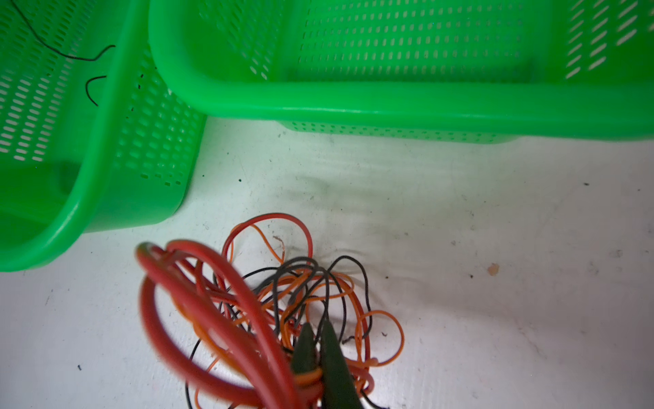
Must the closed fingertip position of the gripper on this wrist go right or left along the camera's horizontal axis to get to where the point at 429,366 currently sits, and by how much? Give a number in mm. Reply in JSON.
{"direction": "right", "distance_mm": 76}

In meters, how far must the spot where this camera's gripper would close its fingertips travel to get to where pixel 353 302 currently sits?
0.08

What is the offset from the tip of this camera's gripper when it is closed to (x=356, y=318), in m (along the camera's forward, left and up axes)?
(0.069, -0.031, -0.026)

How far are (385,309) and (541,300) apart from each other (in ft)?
0.30

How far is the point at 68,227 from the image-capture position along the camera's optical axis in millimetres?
120

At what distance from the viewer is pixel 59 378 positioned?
22.7 centimetres

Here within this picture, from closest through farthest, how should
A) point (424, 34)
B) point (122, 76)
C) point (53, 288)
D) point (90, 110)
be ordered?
point (122, 76), point (424, 34), point (53, 288), point (90, 110)

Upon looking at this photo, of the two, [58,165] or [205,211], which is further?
[58,165]

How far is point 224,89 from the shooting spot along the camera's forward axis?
0.11 meters

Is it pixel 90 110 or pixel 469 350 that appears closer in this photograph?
pixel 469 350

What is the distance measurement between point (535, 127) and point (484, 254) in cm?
10.2

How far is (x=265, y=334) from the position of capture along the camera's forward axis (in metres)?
0.06

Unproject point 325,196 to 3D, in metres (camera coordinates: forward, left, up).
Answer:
(0.185, -0.009, 0.005)

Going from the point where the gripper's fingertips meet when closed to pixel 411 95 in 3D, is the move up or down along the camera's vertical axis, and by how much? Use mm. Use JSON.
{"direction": "up", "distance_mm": 87}

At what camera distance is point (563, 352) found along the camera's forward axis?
13.2cm

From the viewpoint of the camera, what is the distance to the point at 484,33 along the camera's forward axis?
16.9cm

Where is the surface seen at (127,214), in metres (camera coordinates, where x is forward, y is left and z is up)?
(0.166, 0.135, -0.007)

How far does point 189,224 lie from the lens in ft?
0.71

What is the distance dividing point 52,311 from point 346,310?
315mm

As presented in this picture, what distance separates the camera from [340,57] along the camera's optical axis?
0.653 ft

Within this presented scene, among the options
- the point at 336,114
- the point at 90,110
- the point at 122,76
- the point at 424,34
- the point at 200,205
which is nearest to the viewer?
the point at 336,114

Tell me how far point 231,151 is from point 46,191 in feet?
0.77

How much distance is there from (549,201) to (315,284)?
0.16 metres

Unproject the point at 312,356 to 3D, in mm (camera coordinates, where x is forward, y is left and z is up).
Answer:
(74, 0, -46)

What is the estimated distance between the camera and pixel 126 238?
0.766ft

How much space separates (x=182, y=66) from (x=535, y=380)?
0.26 metres
